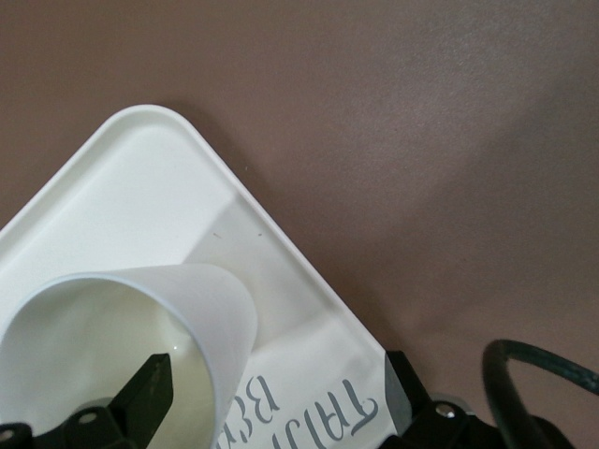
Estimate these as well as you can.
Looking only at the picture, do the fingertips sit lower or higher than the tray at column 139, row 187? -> lower
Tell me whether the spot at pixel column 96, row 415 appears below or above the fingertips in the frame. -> below
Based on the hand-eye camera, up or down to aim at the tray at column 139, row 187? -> up
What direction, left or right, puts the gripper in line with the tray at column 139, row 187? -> left
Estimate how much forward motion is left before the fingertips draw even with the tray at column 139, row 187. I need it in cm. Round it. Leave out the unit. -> 4
